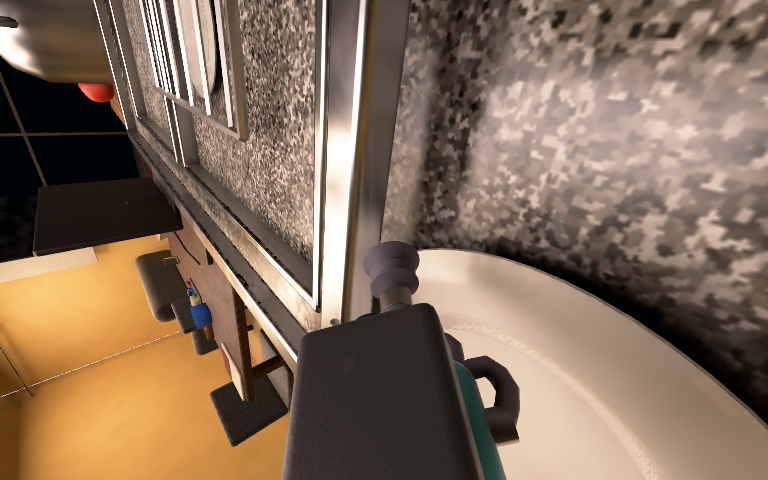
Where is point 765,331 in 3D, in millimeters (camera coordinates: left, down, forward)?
(-114, 27, 93)

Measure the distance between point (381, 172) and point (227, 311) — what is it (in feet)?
5.568

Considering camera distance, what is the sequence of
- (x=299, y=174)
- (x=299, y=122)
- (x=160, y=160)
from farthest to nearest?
(x=160, y=160)
(x=299, y=174)
(x=299, y=122)

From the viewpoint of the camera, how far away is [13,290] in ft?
11.148

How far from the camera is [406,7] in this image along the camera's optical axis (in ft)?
0.401

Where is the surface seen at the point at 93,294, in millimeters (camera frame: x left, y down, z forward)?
(3684, 691, 3913)

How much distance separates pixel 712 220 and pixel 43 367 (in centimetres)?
602.1

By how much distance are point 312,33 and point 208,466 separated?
4.508 m

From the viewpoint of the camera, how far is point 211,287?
5.797 ft

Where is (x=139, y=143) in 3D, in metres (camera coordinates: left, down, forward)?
(0.609, -0.241, 0.769)

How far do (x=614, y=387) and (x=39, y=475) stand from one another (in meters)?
5.239

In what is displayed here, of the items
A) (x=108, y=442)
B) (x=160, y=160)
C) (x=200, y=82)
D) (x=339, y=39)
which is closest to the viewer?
(x=339, y=39)

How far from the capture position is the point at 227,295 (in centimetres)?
149.8

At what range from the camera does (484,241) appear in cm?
15.7

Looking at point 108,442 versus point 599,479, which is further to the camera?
point 108,442

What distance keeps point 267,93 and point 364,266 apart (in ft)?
0.800

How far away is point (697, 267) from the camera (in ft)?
0.329

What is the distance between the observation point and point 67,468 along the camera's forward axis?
3212mm

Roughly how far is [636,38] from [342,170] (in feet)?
0.381

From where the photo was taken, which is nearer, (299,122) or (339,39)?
(339,39)

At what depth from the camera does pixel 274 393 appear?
2.316 metres

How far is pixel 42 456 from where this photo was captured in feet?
10.752

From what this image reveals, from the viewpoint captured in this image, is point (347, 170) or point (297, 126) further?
point (297, 126)
